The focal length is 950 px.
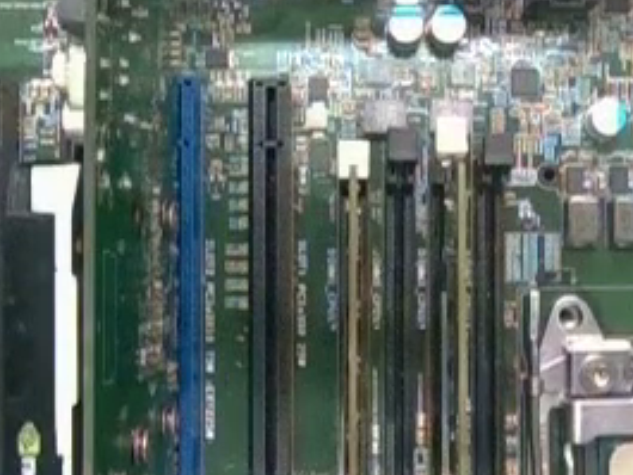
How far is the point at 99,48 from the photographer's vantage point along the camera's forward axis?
0.488ft

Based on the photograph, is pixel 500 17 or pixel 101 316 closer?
pixel 101 316

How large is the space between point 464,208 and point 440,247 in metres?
0.011

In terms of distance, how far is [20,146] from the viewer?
0.722 ft

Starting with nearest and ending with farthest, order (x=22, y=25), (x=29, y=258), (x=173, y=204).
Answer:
(x=29, y=258) → (x=173, y=204) → (x=22, y=25)

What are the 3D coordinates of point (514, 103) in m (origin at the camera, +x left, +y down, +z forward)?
(-0.046, -0.031, 0.214)

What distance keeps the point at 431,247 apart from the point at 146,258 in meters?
0.067

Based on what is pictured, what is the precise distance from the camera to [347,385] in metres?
0.201

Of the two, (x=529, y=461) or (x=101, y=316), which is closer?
(x=101, y=316)

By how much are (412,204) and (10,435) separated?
0.325 feet

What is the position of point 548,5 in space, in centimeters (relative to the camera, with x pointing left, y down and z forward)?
(-5.2, -5.2, 20.8)

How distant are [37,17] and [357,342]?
10.3 centimetres

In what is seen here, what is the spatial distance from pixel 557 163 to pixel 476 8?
40 millimetres

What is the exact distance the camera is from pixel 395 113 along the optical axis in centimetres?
20.8

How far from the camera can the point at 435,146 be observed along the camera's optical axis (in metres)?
0.202

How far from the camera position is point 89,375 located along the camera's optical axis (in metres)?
0.146

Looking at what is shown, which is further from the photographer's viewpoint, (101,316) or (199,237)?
(199,237)

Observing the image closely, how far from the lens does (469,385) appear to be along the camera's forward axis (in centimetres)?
21.2

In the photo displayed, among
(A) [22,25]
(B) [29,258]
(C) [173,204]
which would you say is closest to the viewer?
(B) [29,258]

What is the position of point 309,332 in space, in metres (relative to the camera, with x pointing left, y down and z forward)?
(0.001, 0.021, 0.215)

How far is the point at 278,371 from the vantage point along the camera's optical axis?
213 mm

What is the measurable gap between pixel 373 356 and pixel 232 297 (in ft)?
0.113

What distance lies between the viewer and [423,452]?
0.212 m
